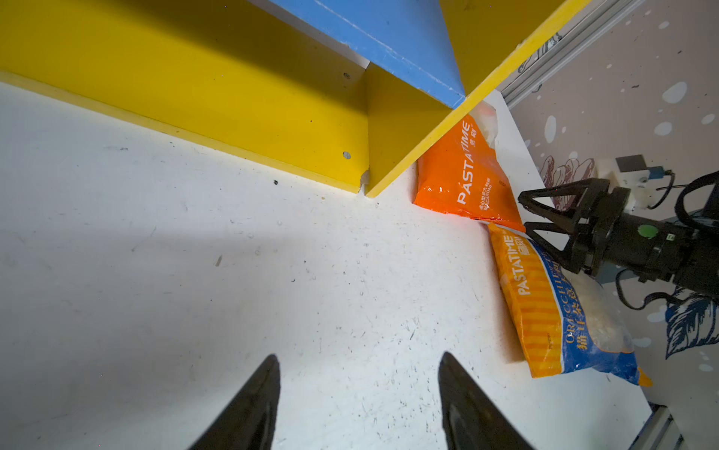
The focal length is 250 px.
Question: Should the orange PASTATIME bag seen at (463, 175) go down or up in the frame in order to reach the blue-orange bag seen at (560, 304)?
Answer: down

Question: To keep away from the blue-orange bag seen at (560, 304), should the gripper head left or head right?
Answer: left

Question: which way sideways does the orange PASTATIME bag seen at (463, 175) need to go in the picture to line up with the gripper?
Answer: left

